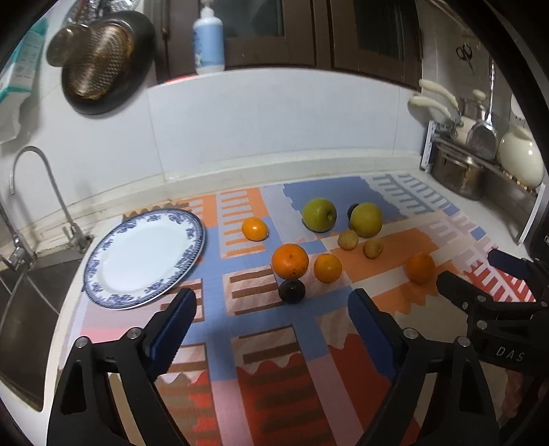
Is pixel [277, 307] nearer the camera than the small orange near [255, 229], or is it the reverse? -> pixel [277, 307]
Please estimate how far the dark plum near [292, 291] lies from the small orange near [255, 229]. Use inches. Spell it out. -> four inches
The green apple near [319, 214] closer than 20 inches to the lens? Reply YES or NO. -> YES
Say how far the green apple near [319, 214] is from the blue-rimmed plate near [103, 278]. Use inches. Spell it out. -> thirteen inches
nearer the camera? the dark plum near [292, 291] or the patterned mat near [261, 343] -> the patterned mat
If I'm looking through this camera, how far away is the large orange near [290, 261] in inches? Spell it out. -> nine inches
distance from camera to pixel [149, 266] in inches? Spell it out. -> ten inches
